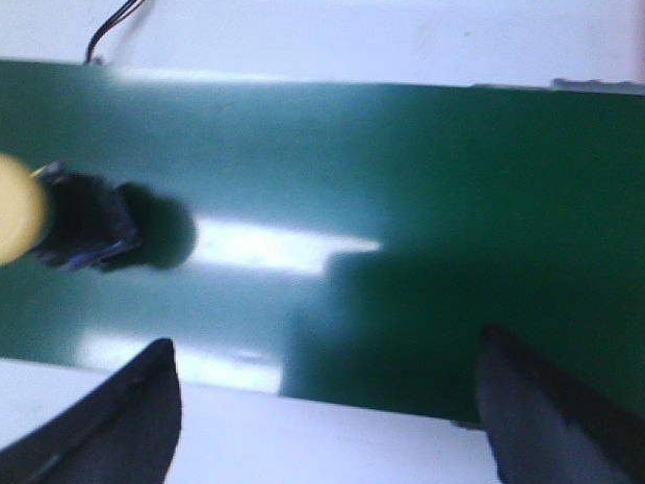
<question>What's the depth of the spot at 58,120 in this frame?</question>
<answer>Looks like 24.2 centimeters.</answer>
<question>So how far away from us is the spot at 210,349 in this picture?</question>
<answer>Approximately 23.2 centimeters.</answer>
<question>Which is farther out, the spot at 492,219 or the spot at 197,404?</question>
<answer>The spot at 197,404 lies farther out.</answer>
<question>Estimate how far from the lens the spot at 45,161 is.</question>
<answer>Estimated at 24.2 centimeters.</answer>
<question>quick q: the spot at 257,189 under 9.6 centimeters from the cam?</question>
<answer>nope</answer>
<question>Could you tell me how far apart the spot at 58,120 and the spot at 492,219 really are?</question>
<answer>Close to 20.5 centimeters.</answer>
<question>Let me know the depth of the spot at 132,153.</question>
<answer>I'd estimate 23.9 centimeters.</answer>
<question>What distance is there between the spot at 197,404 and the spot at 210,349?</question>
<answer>8.9 centimeters</answer>
